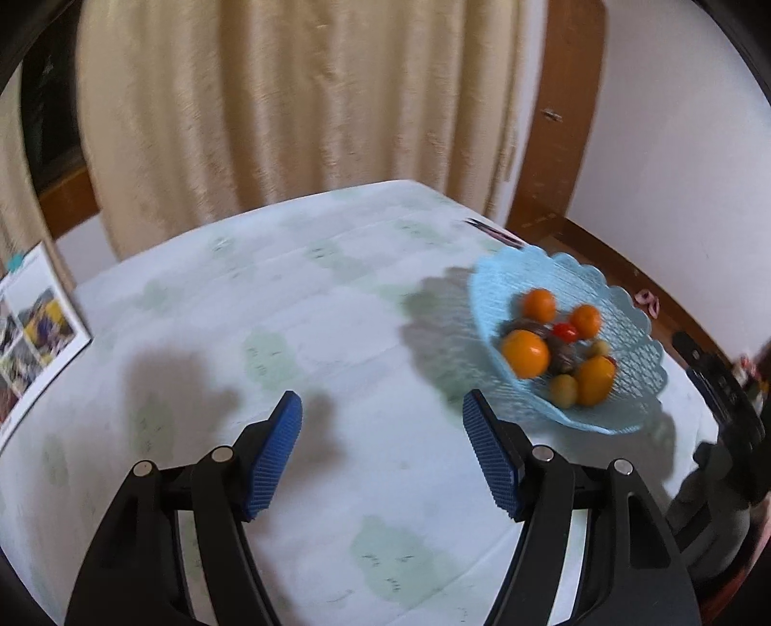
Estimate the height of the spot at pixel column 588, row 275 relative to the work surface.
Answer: It's 49 millimeters up.
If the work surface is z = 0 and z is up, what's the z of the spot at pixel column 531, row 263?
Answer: Its height is 42 millimeters.
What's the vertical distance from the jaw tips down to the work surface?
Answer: The tips are 84 millimeters up.
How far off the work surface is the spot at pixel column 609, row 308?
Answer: Its height is 35 millimeters.
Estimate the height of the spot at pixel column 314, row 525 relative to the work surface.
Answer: Its height is 0 millimeters.
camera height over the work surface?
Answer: The camera is at 201 millimeters.
